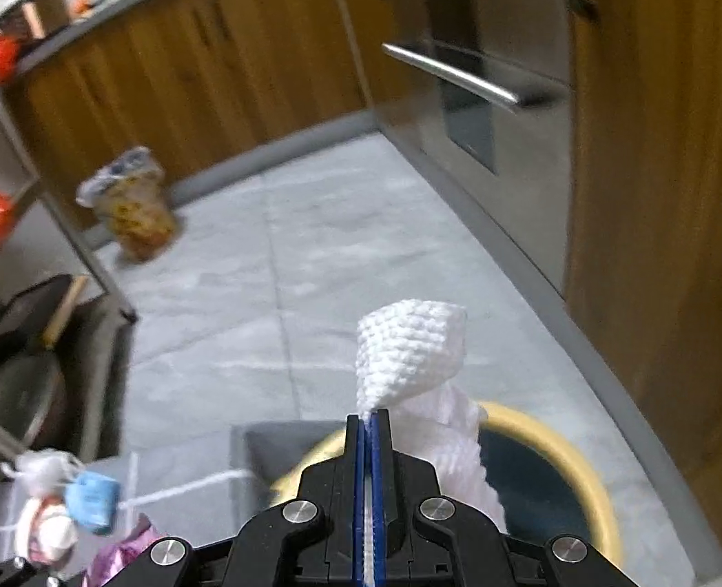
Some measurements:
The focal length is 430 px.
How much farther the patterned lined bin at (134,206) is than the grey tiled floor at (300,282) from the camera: 15.9 centimetres.
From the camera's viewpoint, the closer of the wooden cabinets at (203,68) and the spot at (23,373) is the spot at (23,373).
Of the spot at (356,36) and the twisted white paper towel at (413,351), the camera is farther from the spot at (356,36).
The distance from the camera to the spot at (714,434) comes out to 27.7 centimetres.
